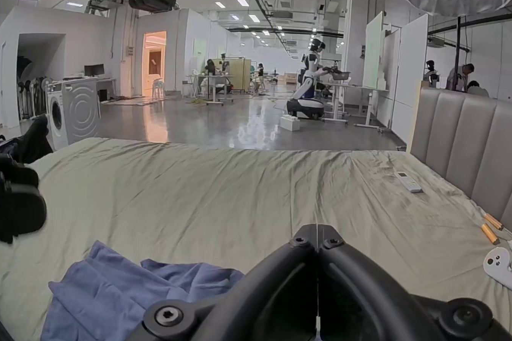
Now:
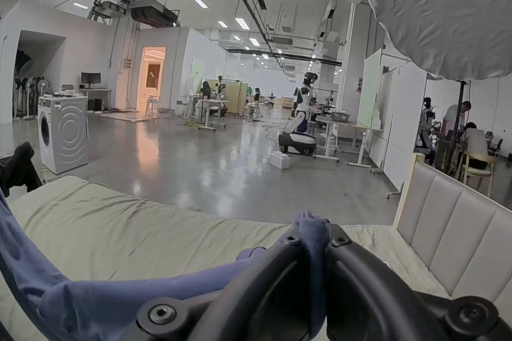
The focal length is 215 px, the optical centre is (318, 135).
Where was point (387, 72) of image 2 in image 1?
[389, 35]
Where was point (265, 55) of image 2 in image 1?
[265, 32]
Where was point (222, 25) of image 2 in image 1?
[220, 5]
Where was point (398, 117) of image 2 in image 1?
[402, 75]
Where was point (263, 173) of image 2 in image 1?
[274, 136]
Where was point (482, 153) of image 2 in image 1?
hidden
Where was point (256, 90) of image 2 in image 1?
[259, 66]
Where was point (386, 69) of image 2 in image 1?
[388, 32]
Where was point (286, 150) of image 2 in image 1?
[295, 114]
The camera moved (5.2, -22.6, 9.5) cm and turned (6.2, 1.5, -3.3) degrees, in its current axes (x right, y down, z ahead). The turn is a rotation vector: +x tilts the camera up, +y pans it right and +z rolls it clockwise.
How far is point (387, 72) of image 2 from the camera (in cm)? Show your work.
In image 1: (389, 35)
Lens distortion: too large to triangulate
Estimated depth ≈ 378.0 cm
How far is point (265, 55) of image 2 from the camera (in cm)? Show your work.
In image 1: (265, 32)
Lens distortion: too large to triangulate
Estimated depth ≈ 676.2 cm
